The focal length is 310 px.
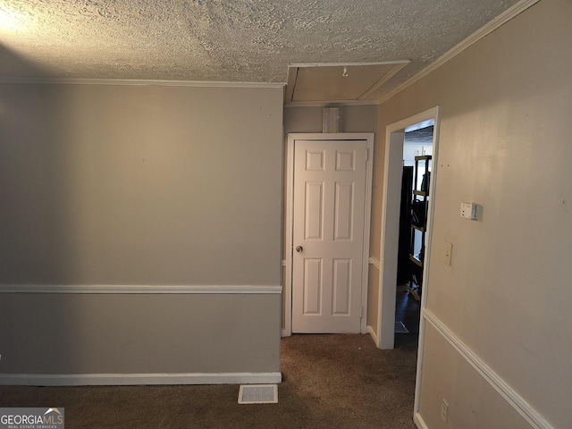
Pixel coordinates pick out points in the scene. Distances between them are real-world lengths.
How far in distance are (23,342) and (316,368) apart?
2366 millimetres

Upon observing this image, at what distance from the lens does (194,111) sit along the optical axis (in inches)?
90.4

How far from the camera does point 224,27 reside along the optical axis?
4.64 ft

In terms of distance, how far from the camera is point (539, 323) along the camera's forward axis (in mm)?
1098

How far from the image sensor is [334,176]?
3.11m

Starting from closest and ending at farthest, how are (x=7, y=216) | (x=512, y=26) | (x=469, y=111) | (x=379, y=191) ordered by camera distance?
(x=512, y=26) → (x=469, y=111) → (x=7, y=216) → (x=379, y=191)

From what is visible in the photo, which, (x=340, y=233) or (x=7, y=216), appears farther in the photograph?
(x=340, y=233)

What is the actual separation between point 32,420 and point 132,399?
60 centimetres

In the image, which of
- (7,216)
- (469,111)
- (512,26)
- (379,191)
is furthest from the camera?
(379,191)

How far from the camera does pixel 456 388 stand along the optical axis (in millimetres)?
1629

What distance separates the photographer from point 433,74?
1.89 meters

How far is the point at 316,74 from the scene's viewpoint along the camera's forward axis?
2102 mm

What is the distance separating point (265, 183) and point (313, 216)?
3.12 ft

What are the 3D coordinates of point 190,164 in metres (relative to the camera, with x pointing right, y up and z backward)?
(-0.72, 0.38, -2.33)

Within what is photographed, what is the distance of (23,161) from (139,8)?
5.69 feet

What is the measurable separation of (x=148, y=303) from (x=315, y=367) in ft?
4.97

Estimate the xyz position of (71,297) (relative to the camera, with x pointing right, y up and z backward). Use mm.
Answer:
(-1652, -638, -2379)

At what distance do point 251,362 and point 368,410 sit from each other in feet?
3.09

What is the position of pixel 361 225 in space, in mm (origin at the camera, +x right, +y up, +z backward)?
(779, -115, -3180)

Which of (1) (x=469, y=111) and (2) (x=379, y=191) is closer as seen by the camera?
(1) (x=469, y=111)

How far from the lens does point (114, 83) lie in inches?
88.4

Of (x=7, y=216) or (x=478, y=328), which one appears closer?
(x=478, y=328)

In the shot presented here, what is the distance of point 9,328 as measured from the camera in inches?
94.2
